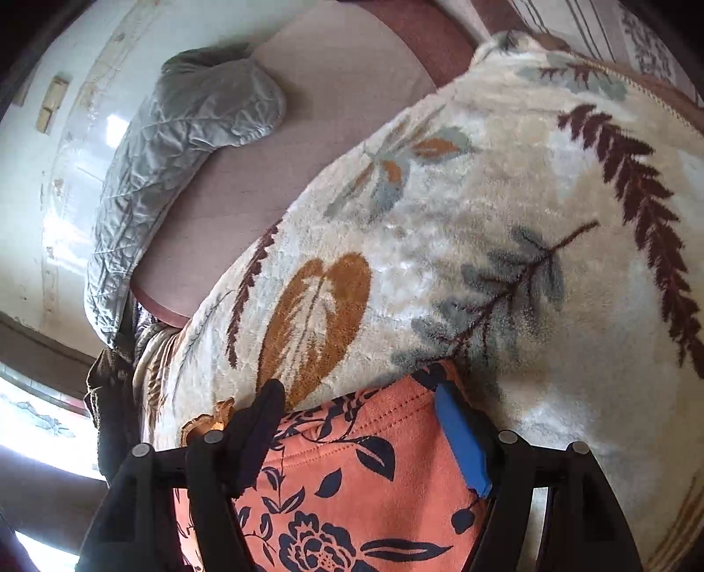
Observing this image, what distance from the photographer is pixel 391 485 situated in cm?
11.5

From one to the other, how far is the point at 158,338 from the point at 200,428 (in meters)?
0.400

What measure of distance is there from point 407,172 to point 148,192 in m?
0.326

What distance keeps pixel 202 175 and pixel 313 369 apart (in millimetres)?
309

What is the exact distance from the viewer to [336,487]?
0.429 feet

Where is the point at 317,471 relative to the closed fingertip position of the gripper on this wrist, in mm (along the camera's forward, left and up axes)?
(13, 25, -62)

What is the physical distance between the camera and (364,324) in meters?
0.186

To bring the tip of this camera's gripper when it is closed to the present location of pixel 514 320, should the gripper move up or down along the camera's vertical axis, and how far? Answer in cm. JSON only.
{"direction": "up", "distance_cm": 3.2}

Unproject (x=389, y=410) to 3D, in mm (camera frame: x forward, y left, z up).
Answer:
(129, -16, -50)

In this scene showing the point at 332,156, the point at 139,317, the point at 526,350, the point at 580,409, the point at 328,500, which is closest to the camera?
the point at 580,409

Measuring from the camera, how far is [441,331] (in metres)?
0.143

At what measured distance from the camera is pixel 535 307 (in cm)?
11.3

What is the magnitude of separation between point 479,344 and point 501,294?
29 millimetres

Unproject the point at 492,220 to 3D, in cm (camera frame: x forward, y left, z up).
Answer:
(14.6, -8.4, 5.5)

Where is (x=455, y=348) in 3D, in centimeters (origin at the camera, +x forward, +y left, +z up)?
(13.3, -5.1, -2.0)

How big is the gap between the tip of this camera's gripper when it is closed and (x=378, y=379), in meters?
0.038

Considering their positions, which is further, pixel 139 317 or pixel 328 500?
pixel 139 317

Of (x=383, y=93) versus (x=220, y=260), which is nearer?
(x=383, y=93)

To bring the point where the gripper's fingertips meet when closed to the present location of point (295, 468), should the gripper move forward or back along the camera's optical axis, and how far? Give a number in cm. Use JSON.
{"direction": "forward", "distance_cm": 2.4}

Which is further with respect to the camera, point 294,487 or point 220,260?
point 220,260

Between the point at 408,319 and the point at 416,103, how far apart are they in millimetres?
302

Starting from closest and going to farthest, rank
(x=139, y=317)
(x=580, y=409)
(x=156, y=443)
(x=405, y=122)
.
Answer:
(x=580, y=409) < (x=405, y=122) < (x=156, y=443) < (x=139, y=317)

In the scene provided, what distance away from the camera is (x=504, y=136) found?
6.22 inches

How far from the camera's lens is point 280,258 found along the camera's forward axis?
0.292 meters

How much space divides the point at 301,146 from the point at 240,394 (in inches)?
12.10

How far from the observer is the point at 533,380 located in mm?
100

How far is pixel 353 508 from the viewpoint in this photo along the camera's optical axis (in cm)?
11.8
